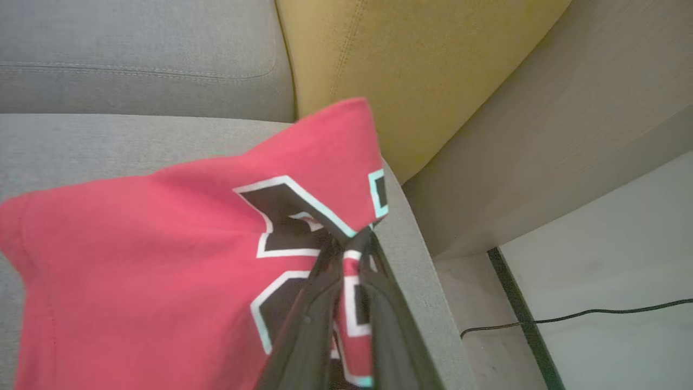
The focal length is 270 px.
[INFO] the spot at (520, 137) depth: 44 cm
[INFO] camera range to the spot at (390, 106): 40 cm
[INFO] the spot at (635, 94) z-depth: 31 cm
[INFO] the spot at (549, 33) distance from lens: 37 cm
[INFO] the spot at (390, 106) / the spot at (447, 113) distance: 12 cm
